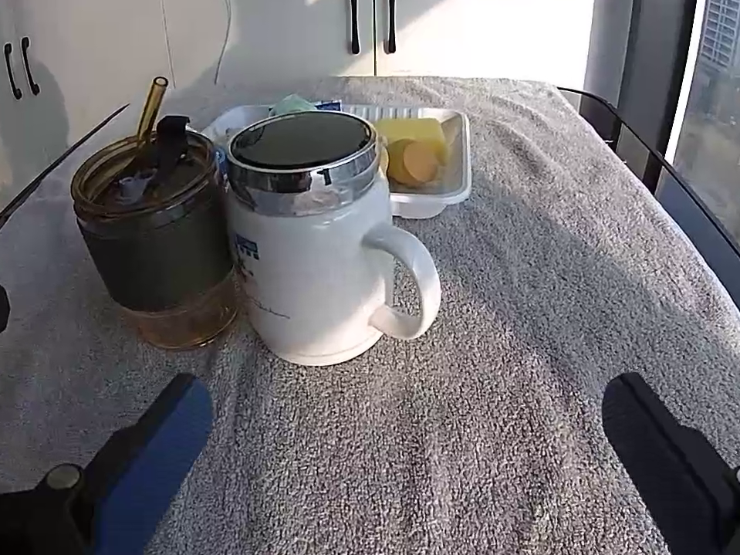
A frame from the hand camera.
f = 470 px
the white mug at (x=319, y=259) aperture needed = 8 centimetres
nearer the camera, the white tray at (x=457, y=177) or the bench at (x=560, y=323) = the bench
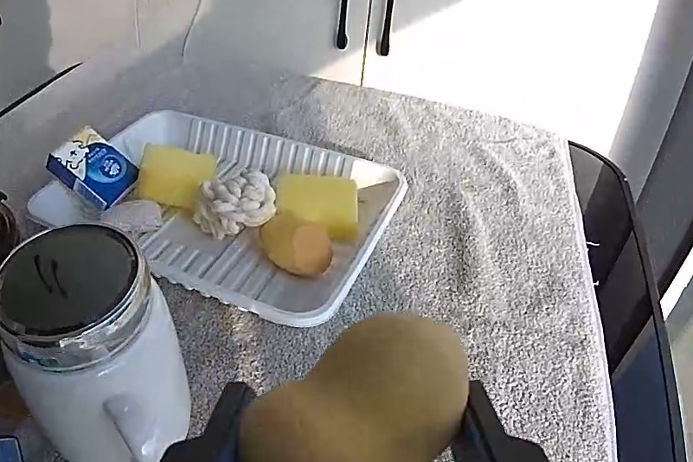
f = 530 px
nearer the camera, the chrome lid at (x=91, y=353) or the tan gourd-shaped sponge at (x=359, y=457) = the tan gourd-shaped sponge
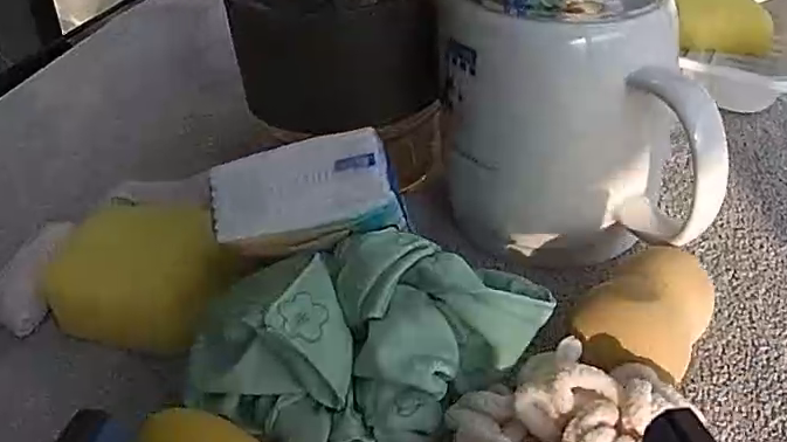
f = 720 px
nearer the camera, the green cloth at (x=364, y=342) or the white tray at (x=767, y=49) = the green cloth
